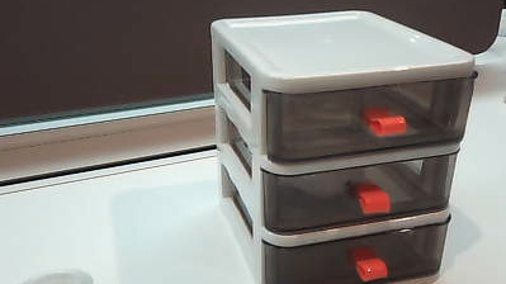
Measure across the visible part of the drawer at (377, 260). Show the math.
True size ≈ 12.6 cm
Edge pixels: (262, 274), (440, 253)
Apparent size = √((440 − 262)² + (274 − 253)²) = 179 px
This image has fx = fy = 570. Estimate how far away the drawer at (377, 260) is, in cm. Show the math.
Depth = focal length × true size / apparent size = 570 × 12.6 / 179 = 40.1 cm
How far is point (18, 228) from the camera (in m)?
0.483
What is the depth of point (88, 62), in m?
0.655
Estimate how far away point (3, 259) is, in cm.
44.4
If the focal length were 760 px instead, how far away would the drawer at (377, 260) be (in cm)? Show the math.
Depth = focal length × true size / apparent size = 760 × 12.6 / 179 = 53.5 cm
